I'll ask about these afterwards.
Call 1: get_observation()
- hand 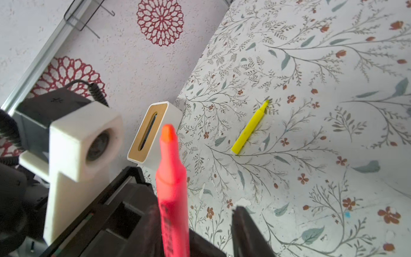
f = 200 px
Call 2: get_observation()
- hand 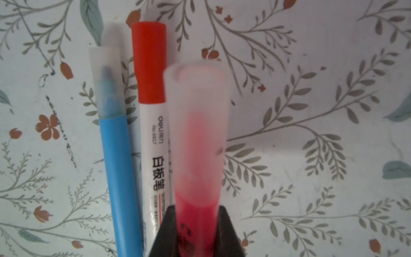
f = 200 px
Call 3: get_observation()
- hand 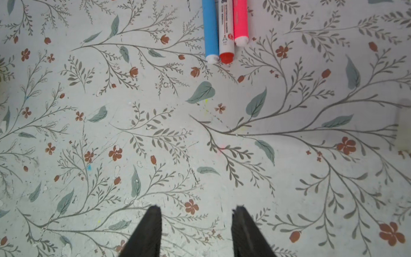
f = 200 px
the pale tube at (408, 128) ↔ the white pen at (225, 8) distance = 0.20 m
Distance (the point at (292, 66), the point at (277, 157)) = 0.09 m
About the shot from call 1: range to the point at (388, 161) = 0.25 m
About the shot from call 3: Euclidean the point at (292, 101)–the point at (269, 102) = 0.02 m
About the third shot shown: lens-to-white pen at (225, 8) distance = 0.20 m
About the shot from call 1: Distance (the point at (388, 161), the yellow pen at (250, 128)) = 0.20 m
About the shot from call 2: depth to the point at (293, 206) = 0.13 m
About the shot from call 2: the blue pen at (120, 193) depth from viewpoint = 0.12 m
